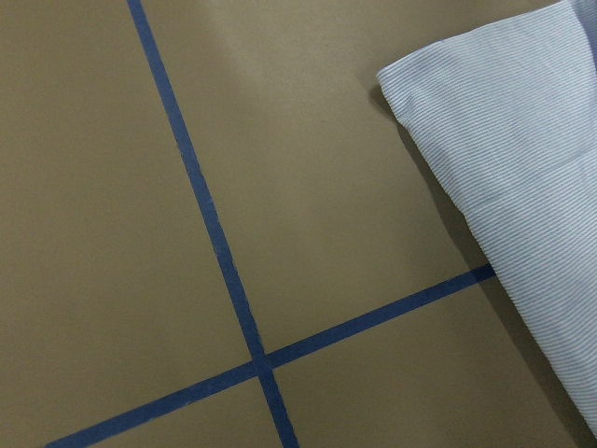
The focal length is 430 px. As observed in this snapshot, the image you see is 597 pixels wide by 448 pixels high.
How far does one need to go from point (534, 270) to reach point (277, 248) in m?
0.181

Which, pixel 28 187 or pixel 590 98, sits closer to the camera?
pixel 28 187

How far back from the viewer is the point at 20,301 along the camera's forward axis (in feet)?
0.872

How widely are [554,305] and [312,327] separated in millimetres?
166

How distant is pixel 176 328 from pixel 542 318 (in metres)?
0.244

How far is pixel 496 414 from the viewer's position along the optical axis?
0.951 ft

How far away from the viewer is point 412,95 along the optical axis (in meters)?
0.346

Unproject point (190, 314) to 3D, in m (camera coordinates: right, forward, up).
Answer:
(-0.069, 0.279, -0.056)

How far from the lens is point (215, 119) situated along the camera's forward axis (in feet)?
1.050

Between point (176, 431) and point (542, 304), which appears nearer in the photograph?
point (176, 431)

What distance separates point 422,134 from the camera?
1.114 ft

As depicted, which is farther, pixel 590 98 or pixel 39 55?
pixel 590 98

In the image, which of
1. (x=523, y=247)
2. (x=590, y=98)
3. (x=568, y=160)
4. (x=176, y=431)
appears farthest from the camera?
(x=590, y=98)

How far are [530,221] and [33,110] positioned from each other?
364mm

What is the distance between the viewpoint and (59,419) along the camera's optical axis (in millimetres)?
251

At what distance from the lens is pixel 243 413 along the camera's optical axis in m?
0.267

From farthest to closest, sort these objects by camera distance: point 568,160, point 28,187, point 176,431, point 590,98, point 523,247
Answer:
point 590,98
point 568,160
point 523,247
point 28,187
point 176,431

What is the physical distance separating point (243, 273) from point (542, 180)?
0.239 m

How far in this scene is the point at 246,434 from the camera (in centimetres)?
26.4

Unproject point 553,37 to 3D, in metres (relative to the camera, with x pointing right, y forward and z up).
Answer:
(0.231, 0.392, 0.171)

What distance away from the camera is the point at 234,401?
0.268 metres

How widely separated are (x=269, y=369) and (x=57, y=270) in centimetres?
14.8

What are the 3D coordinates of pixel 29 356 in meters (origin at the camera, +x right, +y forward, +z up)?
(-0.161, 0.258, -0.077)
